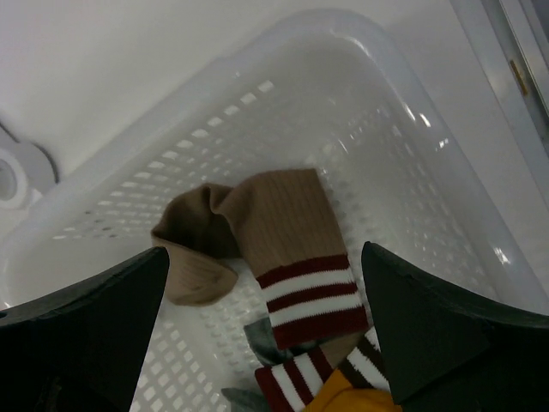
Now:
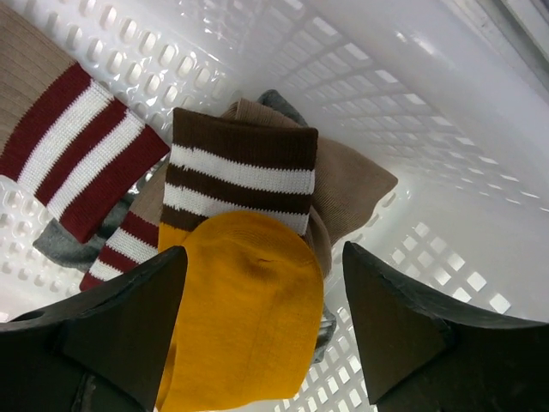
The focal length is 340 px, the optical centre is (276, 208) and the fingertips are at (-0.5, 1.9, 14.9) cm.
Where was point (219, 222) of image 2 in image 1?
[373, 396]
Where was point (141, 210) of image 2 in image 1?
[327, 352]
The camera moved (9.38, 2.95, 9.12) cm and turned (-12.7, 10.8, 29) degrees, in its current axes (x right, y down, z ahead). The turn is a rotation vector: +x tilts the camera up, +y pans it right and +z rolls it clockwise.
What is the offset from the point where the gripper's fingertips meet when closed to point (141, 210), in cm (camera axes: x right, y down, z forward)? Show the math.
In image 1: (327, 352)
Lens distortion: small
Corrected for the turn = (327, 352) rotated by (12.7, -10.8, -29) degrees = (304, 247)
Parallax in x = 304 - 141 = 163 px
Pixels from centre = 304 - 276 = 28 px
Depth = (focal length × move right - pixels from centre × move ahead) / parallax = (340 × 9.38 - 28 × 9.12) / 163 = (3189.2 - 255.36) / 163 = 2933.84 / 163 = 18.0 cm
Right of the camera = (x - centre x) × depth / focal length = (141 - 276) × 18.0 / 340 = -7.1 cm
Down from the camera = (y - centre y) × depth / focal length = (210 - 208) × 18.0 / 340 = 0.1 cm
From the fingertips = (right, down, depth) - fingertips = (-7.1, 0.1, 18.0) - (-0.5, 1.9, 14.9) = (-6.6, -1.8, 3.1) cm
Would closing now pinch that exact spot? no
